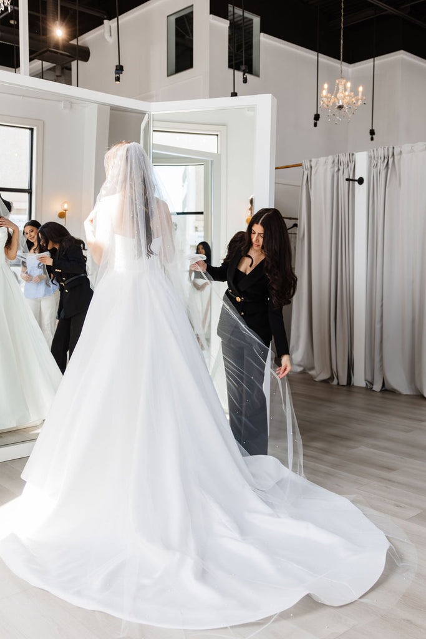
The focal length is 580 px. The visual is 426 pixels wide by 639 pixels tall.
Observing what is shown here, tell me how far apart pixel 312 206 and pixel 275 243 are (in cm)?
343

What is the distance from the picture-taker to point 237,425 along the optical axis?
2945mm

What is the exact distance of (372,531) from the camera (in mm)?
2359

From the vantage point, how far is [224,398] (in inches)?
118

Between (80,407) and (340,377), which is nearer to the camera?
(80,407)

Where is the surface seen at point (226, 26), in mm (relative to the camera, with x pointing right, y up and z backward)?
(177, 3773, -7445)

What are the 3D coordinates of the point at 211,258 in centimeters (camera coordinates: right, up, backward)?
(-1, 39, -369)

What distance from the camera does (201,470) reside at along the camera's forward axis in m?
2.28

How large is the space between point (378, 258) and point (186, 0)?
4.34 meters

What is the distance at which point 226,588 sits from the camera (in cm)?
189

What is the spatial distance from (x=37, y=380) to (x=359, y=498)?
197 cm

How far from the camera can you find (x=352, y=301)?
5922 mm

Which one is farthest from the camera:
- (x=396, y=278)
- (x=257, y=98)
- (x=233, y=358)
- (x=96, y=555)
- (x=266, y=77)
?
(x=266, y=77)

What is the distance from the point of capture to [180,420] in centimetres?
228

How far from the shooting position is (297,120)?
28.2ft

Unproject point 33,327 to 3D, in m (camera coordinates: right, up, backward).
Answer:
(-1.07, -0.05, -3.45)

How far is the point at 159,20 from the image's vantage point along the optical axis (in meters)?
7.71

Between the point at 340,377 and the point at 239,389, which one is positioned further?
the point at 340,377

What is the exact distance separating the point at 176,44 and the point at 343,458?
6.20m

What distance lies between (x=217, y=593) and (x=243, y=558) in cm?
23

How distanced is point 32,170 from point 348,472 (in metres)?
2.52

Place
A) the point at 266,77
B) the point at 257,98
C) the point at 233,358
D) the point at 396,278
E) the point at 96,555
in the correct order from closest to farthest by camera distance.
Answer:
the point at 96,555 < the point at 233,358 < the point at 257,98 < the point at 396,278 < the point at 266,77

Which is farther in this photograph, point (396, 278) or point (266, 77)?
point (266, 77)
